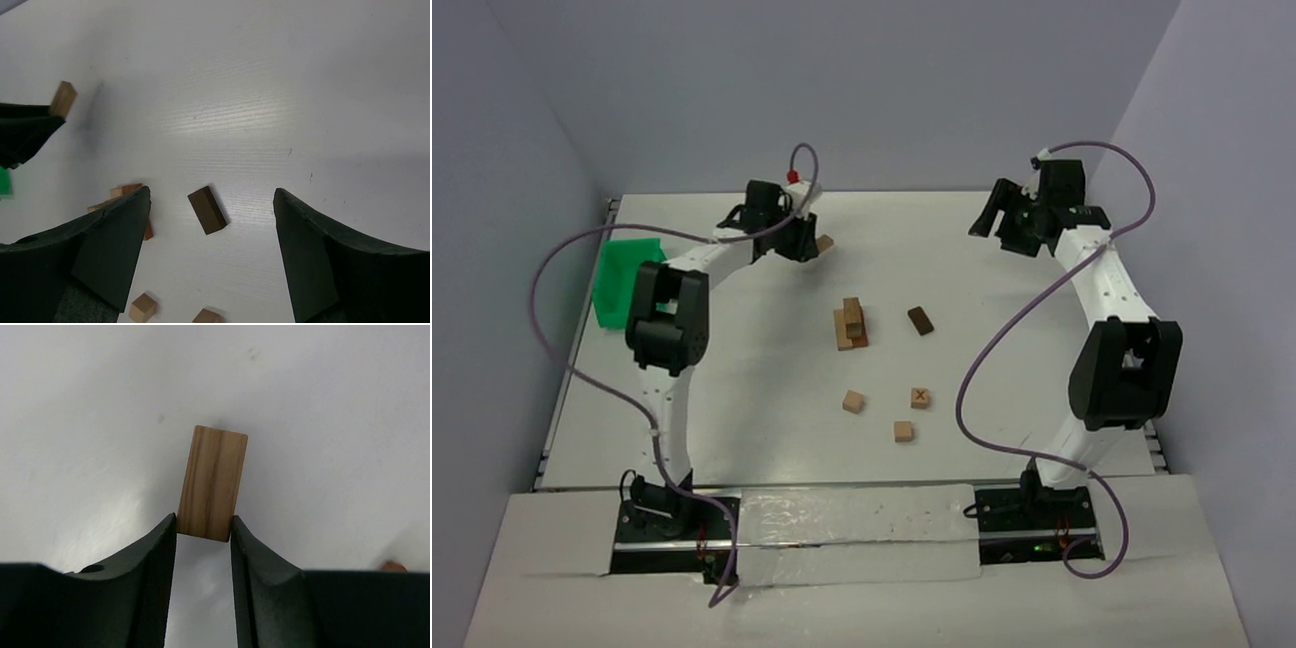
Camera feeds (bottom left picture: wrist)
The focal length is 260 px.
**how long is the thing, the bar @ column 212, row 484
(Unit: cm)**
5.3 cm

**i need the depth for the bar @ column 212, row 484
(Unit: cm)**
12.7 cm

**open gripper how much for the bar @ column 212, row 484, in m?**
0.027 m

